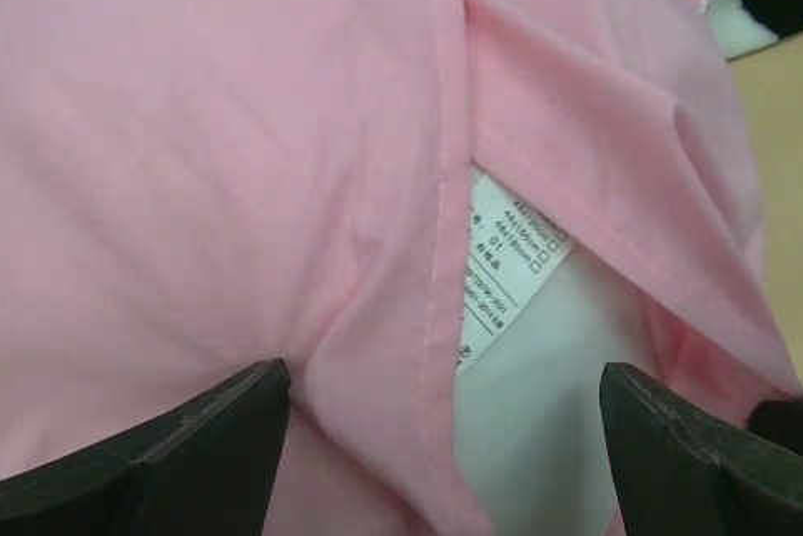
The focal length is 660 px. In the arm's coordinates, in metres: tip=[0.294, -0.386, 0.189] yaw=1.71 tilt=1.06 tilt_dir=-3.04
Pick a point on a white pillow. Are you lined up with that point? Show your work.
White pillow: at (556, 379)
Where the gripper would land if it went straight down: (443, 375)
Error right in the image ≈ 0.028 m
Error up in the image ≈ 0.000 m
Image right, in the arm's axes = (cos(yaw), sin(yaw)) = (cos(1.71), sin(1.71)) = (-0.139, 0.990)
Image up, in the arm's axes = (-sin(yaw), cos(yaw)) = (-0.990, -0.139)
Move = error right × image right + error up × image up = 0.028 × (-0.139, 0.990) + 0.000 × (-0.990, -0.139) = (-0.004, 0.028) m
Goal = tip + move = (0.294, -0.386) + (-0.004, 0.028) = (0.290, -0.358) m
Distance to move = √((-0.004)² + 0.028²) = 0.028 m
Lined up (within 0.02 m)? 0.028 ≥ 0.02, so no
